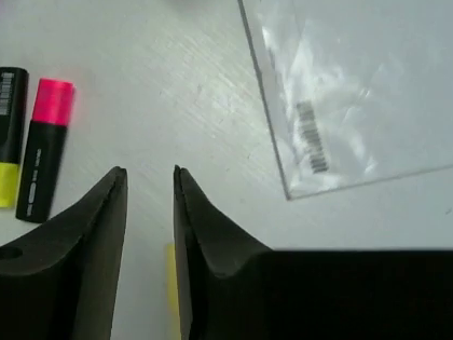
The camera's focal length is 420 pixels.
### In this wrist-cam shot, is the pink-capped marker right of the fingers? True or false?
False

### How far forward must the end effector still travel before its fingertips draw even with the pink-capped marker in centimetres? Reply in plain English.
Roughly 10.1 cm.

